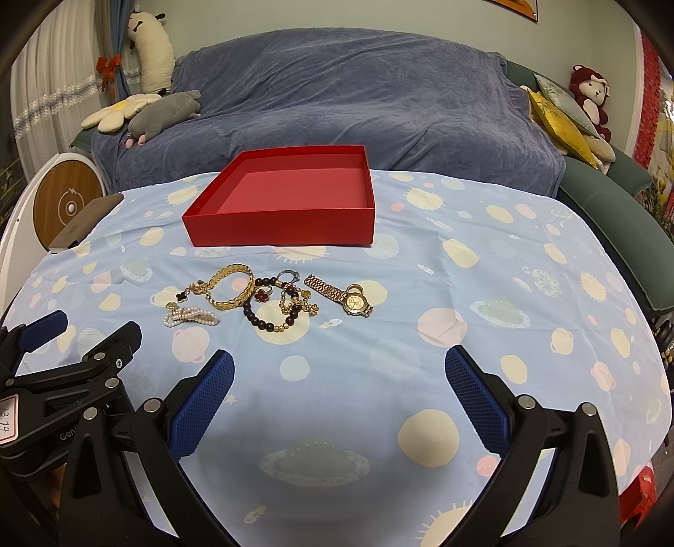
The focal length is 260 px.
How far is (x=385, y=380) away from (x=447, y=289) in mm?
121

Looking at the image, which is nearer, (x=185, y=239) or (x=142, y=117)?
(x=185, y=239)

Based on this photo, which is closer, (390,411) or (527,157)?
(390,411)

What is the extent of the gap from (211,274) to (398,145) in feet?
2.529

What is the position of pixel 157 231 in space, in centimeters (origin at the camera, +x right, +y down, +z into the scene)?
(-29.0, -6.8, 34.2)

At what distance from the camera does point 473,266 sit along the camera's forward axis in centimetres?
27.5

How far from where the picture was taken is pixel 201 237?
30.0cm

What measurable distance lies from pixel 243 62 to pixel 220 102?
0.962 ft

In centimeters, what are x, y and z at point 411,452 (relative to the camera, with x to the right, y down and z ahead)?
(5.2, 12.7, 14.6)

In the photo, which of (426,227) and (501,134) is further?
(501,134)

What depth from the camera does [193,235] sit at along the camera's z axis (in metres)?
0.298

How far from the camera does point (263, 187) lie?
42.3 cm

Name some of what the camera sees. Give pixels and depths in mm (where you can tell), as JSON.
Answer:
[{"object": "gold watch", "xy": [343, 295], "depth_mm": 251}, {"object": "dark bead bracelet", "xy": [270, 326]}, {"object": "empty red box", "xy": [282, 229], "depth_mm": 290}, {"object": "pearl bracelet", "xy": [190, 316]}, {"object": "red clover ring", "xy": [262, 295]}, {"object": "gold chain bracelet", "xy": [231, 288]}]

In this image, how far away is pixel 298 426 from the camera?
0.163 m

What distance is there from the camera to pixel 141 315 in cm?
22.6

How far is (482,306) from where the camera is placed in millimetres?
238

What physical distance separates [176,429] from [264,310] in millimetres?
187

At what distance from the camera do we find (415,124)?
807 mm
